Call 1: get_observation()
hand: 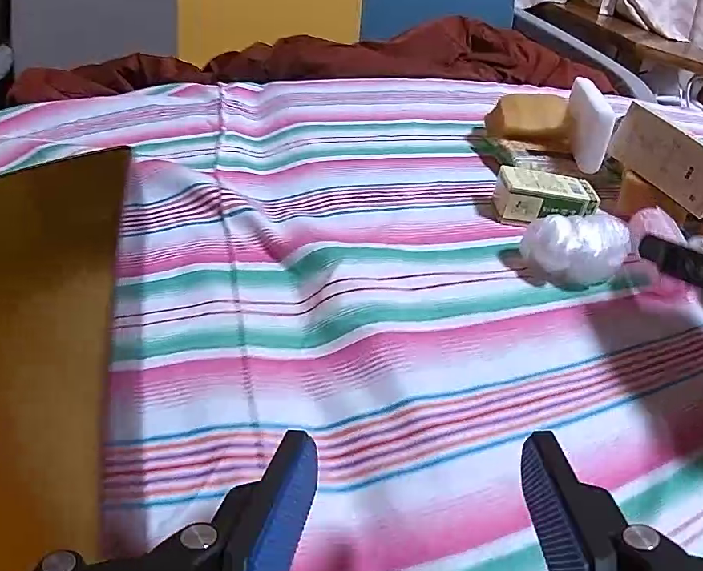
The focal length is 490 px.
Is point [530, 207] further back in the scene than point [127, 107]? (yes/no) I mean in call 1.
No.

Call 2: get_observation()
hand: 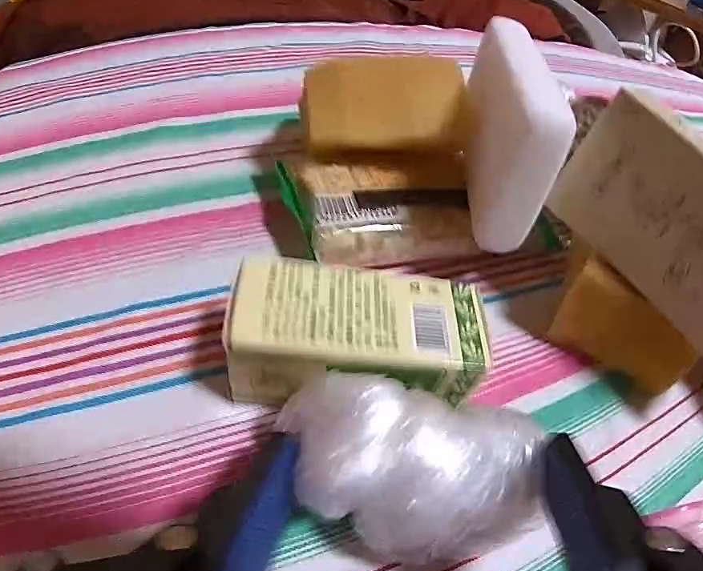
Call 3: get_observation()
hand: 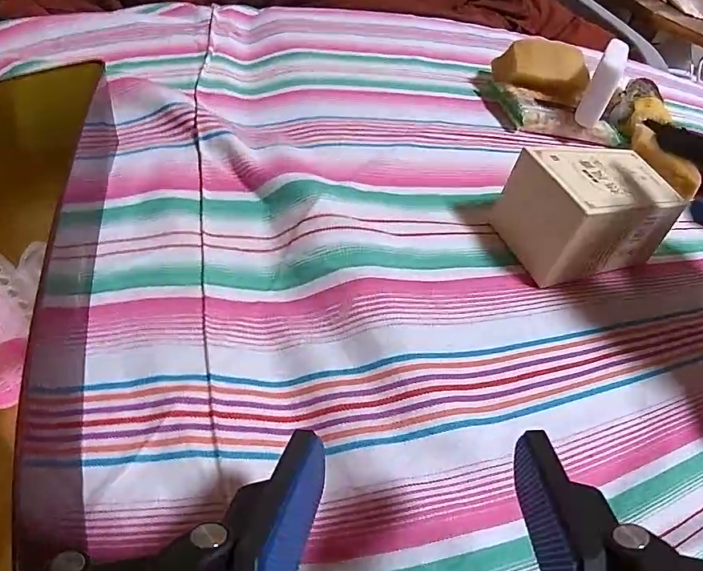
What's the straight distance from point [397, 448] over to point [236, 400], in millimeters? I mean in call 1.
Approximately 74 millimeters.

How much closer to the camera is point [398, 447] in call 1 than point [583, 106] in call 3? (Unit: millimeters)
120 millimeters.

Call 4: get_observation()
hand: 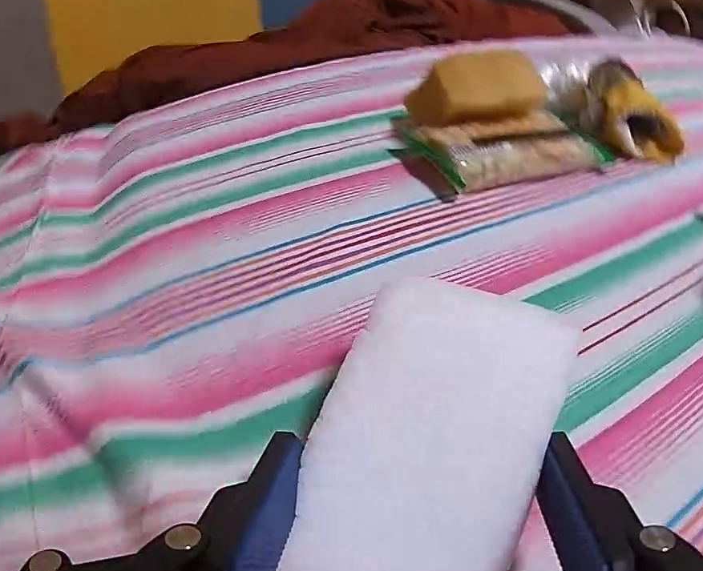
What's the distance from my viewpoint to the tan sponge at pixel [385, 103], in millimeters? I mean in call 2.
Approximately 176 millimeters.

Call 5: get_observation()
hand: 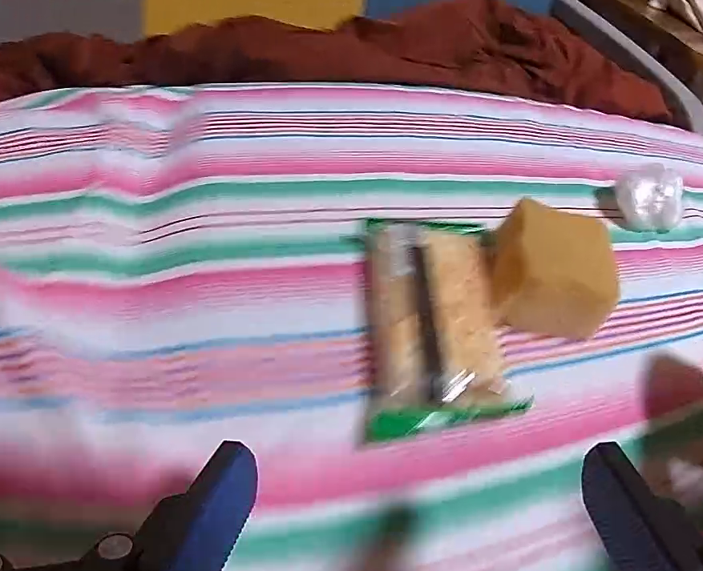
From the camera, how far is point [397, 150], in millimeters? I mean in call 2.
Approximately 178 millimeters.

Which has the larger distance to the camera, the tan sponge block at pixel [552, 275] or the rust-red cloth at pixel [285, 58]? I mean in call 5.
The rust-red cloth.

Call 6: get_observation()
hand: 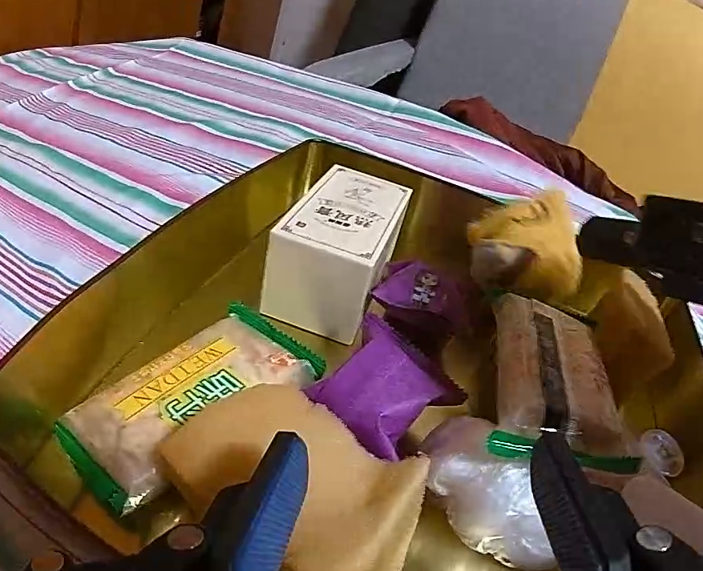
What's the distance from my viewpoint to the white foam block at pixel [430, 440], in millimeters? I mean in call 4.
Approximately 116 millimeters.

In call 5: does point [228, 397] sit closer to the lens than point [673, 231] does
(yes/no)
Yes.

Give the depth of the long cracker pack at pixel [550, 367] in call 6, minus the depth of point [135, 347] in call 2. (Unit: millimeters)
36 millimeters.

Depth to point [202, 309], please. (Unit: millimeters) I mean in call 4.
Approximately 194 millimeters.

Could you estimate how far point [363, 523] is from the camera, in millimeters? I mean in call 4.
Approximately 107 millimeters.

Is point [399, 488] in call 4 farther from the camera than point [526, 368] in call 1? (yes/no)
No.

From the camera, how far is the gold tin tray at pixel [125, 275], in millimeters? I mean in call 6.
Approximately 193 millimeters.

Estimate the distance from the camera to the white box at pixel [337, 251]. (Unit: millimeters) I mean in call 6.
Approximately 223 millimeters.

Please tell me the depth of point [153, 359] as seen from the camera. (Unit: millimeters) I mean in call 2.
Approximately 143 millimeters.

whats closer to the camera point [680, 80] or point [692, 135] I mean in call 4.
Point [692, 135].

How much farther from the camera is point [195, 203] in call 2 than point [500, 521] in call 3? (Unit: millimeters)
31 millimeters.

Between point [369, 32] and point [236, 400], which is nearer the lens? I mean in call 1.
Point [236, 400].

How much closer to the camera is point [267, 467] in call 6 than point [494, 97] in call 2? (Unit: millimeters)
57 millimeters.

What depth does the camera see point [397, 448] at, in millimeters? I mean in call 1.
Approximately 200 millimeters.

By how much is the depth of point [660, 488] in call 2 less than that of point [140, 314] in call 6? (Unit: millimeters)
77 millimeters.

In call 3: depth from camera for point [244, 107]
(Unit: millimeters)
Approximately 303 millimeters.

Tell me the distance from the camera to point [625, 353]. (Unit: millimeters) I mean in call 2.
Approximately 158 millimeters.

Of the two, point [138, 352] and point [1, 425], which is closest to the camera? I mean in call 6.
Point [1, 425].

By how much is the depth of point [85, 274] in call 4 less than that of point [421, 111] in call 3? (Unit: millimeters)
105 millimeters.

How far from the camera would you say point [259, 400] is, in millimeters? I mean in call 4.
Approximately 160 millimeters.

